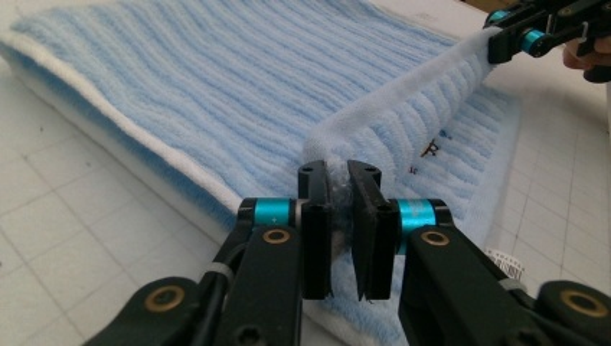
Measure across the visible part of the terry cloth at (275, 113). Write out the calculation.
Physical span: about 30.9 cm
Edges: (44, 99), (516, 128)
Span in the image = sqrt((516 - 44)^2 + (128 - 99)^2) = 473 px
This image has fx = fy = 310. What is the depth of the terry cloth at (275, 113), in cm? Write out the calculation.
Depth = focal length * physical span / span in the image = 310 * 30.9 / 473 = 20.3 cm
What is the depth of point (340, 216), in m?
0.097
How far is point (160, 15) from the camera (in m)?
0.213
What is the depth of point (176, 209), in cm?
12.8
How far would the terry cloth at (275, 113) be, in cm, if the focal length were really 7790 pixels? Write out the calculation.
Depth = focal length * physical span / span in the image = 7790 * 30.9 / 473 = 508.9 cm
